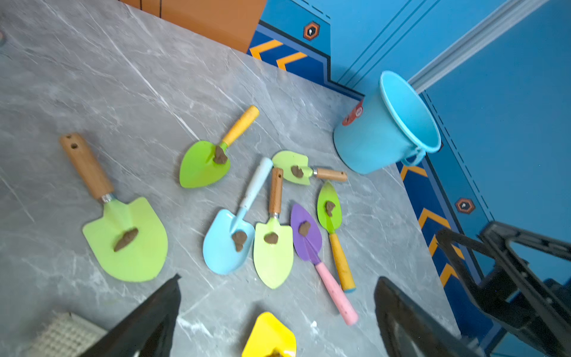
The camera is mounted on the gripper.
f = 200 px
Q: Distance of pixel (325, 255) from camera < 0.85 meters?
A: Yes
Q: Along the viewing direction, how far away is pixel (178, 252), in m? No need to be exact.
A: Around 0.28 meters
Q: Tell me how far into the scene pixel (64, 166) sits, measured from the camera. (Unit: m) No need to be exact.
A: Around 0.25 meters
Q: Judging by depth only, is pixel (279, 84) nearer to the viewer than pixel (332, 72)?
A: Yes
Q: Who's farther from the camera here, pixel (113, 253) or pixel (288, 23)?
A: Pixel (288, 23)
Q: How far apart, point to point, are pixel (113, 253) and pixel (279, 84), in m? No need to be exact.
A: Around 0.48 meters
